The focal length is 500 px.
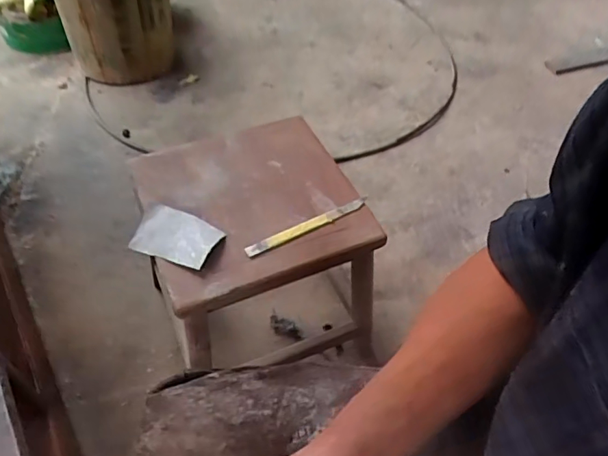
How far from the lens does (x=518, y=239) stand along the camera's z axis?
39.0 cm

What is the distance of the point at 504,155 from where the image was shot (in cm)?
120.8

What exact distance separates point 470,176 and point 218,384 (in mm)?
849

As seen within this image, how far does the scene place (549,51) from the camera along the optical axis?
5.004ft

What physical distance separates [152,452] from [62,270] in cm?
63.8

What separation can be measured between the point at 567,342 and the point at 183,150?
1.970 ft

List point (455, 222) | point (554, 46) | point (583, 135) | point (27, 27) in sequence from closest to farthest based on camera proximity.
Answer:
point (583, 135) → point (455, 222) → point (554, 46) → point (27, 27)

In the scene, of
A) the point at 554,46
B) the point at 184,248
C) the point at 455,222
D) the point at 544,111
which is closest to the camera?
the point at 184,248

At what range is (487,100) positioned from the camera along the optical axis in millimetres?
1339

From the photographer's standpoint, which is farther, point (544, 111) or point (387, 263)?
point (544, 111)

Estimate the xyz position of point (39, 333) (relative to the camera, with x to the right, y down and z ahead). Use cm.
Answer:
(-46.9, 18.7, 89.3)

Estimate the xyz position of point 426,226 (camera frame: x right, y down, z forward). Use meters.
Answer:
(0.262, -0.002, 1.074)

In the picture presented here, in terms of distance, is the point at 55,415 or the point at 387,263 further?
the point at 387,263

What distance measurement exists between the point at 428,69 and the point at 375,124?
26.3cm

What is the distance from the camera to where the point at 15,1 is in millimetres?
1813

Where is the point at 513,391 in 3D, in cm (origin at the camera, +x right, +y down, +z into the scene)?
(13.6, 10.6, 32.7)

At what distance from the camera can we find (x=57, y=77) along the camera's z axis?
1.64 m

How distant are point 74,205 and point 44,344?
37.1 cm

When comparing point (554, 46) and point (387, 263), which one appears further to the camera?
point (554, 46)

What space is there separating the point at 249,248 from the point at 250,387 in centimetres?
17.8

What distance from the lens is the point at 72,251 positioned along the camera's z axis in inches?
41.51

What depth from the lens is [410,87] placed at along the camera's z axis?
134.5 cm

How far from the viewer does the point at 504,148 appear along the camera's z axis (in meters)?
1.22
